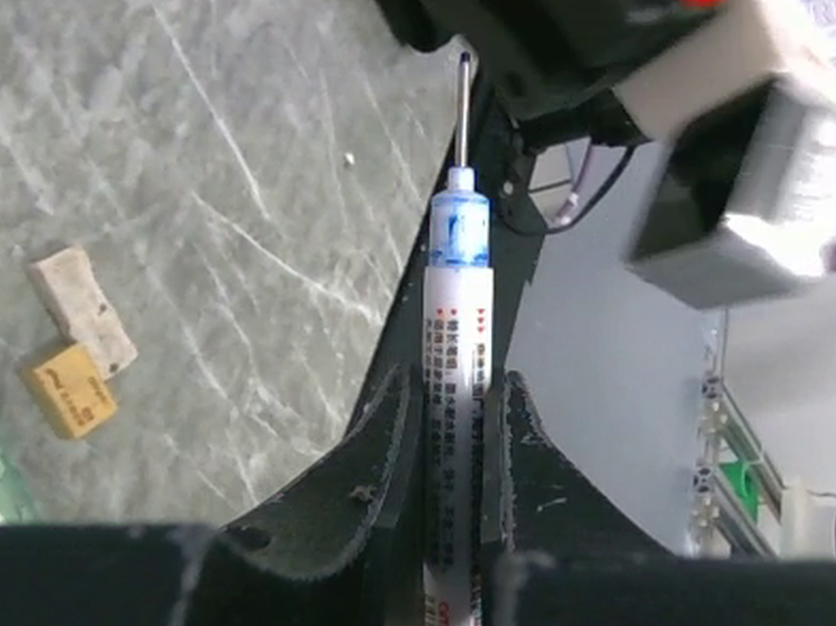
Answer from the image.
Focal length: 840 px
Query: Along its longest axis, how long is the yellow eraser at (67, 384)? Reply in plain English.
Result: The span of the yellow eraser at (67, 384) along its longest direction is 1.3 inches.
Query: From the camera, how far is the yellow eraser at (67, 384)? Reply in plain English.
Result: Along the camera's viewing axis, the yellow eraser at (67, 384) is 12.8 inches out.
